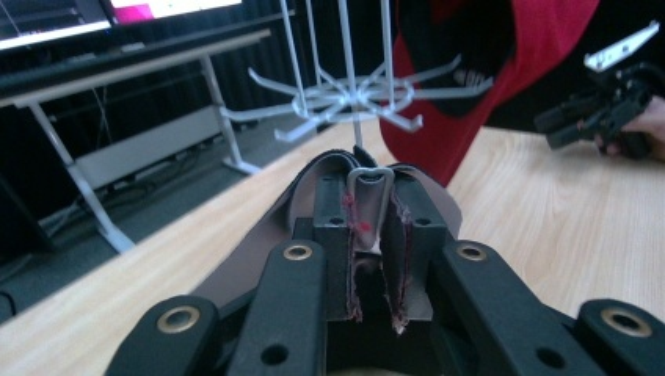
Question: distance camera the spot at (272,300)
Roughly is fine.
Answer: Approx. 6 centimetres

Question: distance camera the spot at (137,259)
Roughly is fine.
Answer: Approx. 47 centimetres

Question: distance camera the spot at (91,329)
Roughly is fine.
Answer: Approx. 38 centimetres

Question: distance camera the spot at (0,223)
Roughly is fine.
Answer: Approx. 131 centimetres

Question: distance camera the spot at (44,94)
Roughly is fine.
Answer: Approx. 89 centimetres

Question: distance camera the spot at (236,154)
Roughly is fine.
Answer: Approx. 198 centimetres

